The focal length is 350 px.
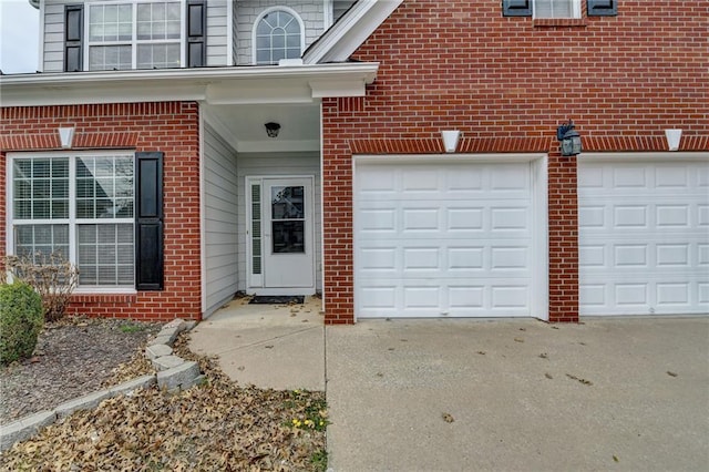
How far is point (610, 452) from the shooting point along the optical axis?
2025 millimetres

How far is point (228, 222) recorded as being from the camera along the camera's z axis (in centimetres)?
604

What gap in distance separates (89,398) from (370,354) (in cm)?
229

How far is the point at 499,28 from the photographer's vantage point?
456 cm

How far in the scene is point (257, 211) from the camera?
6645 millimetres

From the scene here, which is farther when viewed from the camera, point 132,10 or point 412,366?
point 132,10

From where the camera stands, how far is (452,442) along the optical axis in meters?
2.12

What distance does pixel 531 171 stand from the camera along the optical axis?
4711mm

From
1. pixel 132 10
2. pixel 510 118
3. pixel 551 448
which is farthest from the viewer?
pixel 132 10

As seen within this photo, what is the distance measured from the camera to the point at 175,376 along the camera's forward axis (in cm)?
279

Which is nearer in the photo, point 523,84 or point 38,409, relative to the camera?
point 38,409

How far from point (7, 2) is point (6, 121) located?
1.84 m

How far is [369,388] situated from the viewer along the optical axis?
109 inches

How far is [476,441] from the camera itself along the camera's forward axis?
2129 millimetres

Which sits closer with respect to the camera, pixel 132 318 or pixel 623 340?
pixel 623 340

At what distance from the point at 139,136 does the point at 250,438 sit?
416 cm

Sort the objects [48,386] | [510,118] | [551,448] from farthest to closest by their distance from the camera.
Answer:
1. [510,118]
2. [48,386]
3. [551,448]

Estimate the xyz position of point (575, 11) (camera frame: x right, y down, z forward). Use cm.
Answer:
(293, -298, 462)

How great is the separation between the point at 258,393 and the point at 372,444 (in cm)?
103

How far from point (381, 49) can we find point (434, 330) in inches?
143

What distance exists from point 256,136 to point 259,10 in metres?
2.24

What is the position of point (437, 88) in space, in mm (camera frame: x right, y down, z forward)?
(1076, -1928, 4535)

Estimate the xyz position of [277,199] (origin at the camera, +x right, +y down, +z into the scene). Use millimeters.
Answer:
(-1471, -688, 6645)
